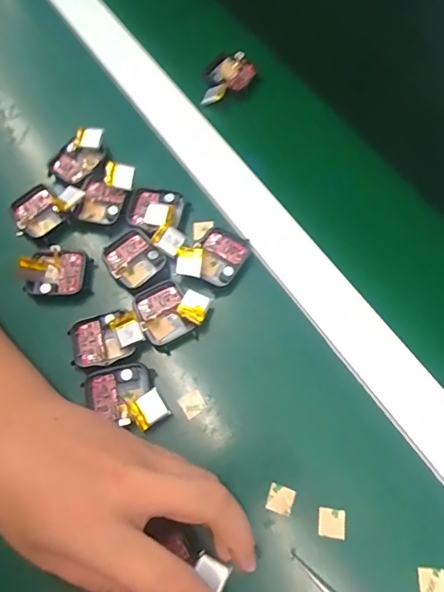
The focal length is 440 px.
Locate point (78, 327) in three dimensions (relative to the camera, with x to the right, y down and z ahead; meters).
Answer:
(-0.102, 0.022, 0.317)

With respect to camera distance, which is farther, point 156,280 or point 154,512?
point 156,280

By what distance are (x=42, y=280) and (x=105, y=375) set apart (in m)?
0.088

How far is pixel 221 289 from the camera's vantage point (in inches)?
12.84

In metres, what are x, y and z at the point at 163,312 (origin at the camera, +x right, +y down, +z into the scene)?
(-0.042, 0.012, 0.319)

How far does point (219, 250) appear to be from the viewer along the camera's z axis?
1.085 ft

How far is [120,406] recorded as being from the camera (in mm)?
295

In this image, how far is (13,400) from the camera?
262mm

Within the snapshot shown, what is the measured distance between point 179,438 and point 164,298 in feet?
0.313

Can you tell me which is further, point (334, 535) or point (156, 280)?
point (156, 280)

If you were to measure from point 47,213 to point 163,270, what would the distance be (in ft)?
0.356

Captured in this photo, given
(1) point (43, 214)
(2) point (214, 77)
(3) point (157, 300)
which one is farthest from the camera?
(2) point (214, 77)

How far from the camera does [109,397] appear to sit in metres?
0.300

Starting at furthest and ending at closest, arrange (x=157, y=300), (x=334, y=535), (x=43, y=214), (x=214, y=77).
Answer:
(x=214, y=77) > (x=43, y=214) > (x=157, y=300) > (x=334, y=535)

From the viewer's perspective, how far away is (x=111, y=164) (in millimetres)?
338

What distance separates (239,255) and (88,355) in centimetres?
12.8

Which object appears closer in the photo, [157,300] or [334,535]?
[334,535]

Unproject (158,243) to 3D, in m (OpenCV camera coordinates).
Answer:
(-0.047, -0.039, 0.330)

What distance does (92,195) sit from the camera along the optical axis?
35.3 centimetres

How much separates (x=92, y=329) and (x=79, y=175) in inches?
5.20

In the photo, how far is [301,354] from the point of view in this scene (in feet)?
1.971

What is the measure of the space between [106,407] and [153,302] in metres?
0.077

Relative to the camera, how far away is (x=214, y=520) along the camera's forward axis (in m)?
0.229
